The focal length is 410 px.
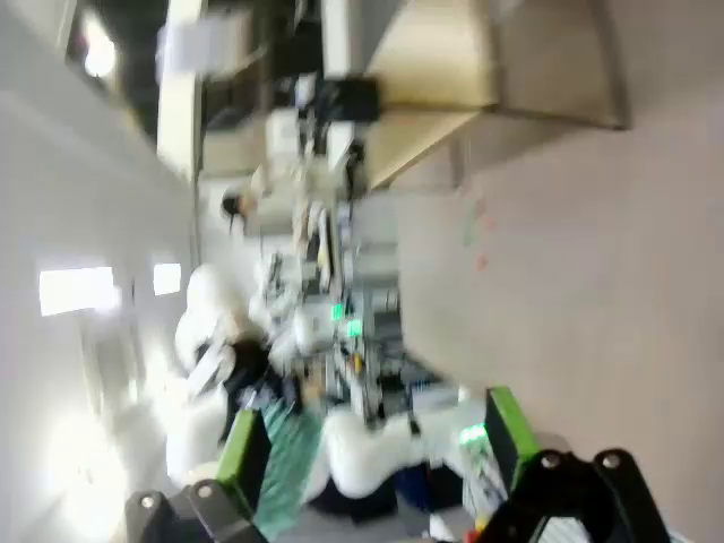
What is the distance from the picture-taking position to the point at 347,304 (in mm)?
3323

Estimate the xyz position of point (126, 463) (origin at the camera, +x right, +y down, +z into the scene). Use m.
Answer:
(-1.940, 1.518, 2.903)

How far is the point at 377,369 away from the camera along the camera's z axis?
2890 mm

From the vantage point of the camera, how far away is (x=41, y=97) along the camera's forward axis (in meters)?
2.100

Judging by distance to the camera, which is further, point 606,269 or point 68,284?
point 68,284

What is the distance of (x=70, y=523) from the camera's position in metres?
1.824

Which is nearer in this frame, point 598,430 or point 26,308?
point 598,430

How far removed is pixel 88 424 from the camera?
2.468m

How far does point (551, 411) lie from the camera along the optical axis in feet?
1.646

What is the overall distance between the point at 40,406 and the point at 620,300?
277.1 centimetres

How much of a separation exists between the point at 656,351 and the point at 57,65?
12.087 ft

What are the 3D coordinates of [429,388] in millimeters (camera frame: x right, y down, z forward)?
(517, 722, 2767)

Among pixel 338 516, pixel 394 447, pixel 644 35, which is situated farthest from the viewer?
pixel 338 516

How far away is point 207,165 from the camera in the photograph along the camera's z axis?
646.0 cm

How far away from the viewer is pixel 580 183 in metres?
0.408

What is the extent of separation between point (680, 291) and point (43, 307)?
2974 mm

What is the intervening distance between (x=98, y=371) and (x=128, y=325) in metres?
0.816

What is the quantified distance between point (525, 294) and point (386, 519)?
4.032 meters

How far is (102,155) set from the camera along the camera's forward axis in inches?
124.25

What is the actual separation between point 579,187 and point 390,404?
2.629 meters

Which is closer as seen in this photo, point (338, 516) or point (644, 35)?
point (644, 35)

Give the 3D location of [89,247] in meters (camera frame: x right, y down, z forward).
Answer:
(-2.167, -0.305, 2.892)

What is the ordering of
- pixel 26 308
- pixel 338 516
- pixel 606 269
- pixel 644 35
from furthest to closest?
pixel 338 516 > pixel 26 308 > pixel 606 269 > pixel 644 35
